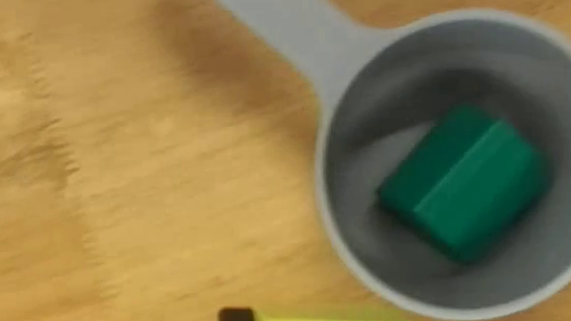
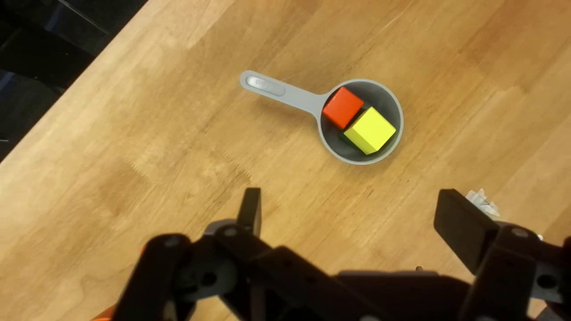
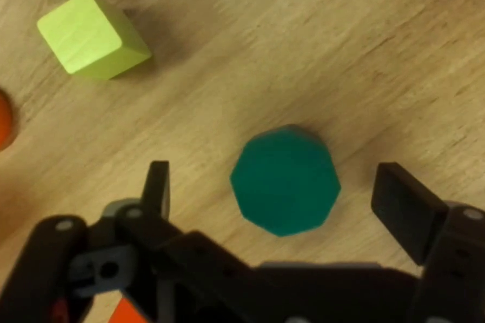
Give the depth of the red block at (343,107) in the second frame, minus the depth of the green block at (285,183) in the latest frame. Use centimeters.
18.3
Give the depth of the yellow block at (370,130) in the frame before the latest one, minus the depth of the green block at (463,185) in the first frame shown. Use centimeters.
8.1
